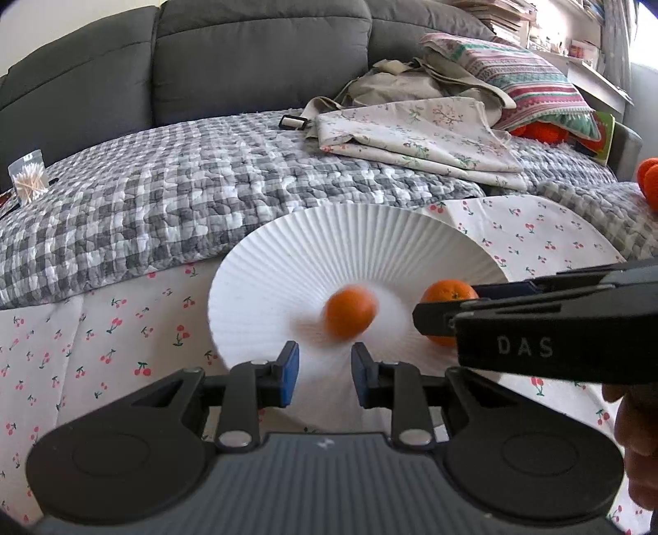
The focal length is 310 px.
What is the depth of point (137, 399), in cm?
7.0
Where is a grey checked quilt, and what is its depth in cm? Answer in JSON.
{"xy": [135, 205], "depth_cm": 26.7}
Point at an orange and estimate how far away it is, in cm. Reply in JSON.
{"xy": [350, 311], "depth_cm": 18.3}
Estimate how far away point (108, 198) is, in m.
0.267
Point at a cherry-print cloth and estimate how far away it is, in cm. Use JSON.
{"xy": [74, 355], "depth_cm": 19.2}
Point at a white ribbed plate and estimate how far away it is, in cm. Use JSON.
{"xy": [272, 284], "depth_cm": 22.6}
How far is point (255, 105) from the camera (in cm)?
63.4
